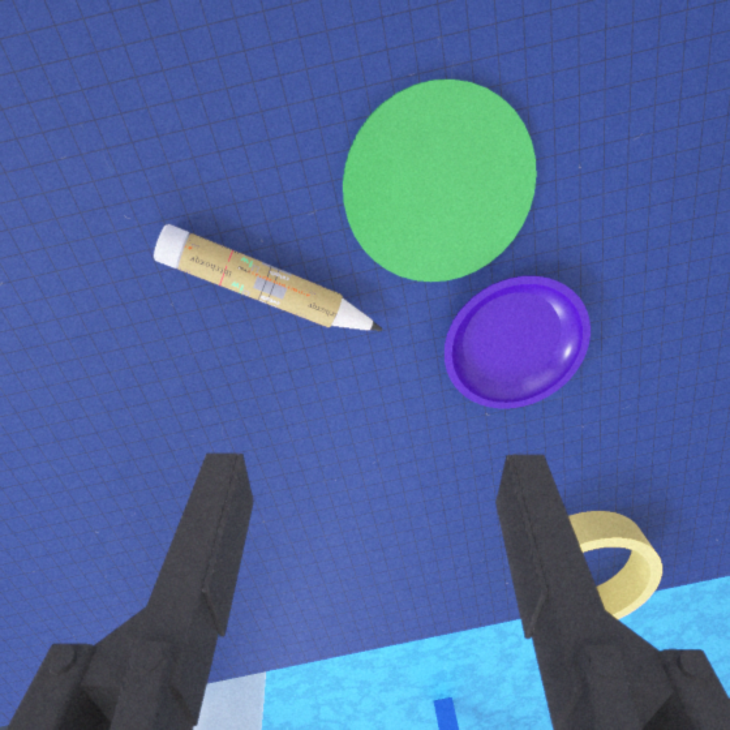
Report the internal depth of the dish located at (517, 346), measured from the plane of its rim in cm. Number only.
0.9
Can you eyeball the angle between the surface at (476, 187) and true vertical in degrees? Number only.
90
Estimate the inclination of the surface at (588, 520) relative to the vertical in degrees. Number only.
0
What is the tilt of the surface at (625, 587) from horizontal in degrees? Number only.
90
